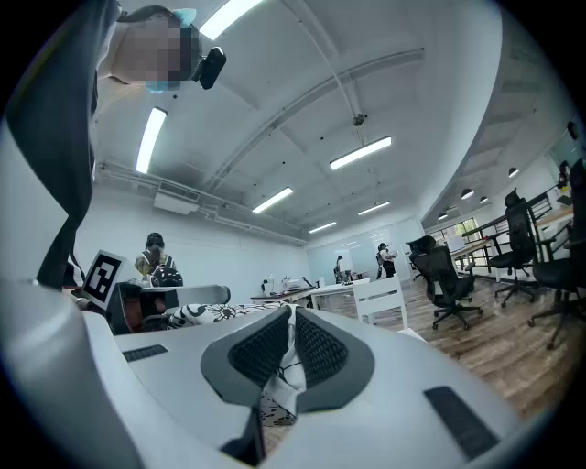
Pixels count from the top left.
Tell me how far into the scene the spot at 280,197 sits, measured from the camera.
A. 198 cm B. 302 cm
B. 302 cm
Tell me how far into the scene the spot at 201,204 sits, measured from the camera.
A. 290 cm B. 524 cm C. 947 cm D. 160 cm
A. 290 cm
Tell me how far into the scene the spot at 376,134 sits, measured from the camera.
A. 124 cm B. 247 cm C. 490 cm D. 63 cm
B. 247 cm
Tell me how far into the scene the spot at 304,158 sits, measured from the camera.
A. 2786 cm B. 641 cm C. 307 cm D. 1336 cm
C. 307 cm
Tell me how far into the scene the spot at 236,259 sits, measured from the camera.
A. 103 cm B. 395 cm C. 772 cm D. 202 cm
B. 395 cm
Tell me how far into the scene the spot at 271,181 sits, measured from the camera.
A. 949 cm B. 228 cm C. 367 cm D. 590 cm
C. 367 cm
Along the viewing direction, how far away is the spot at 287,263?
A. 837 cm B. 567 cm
B. 567 cm
